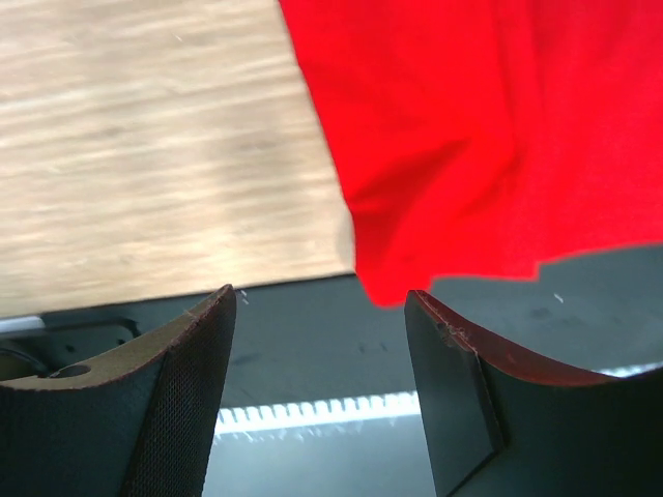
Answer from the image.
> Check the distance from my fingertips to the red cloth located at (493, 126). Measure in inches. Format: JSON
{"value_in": 6.2}
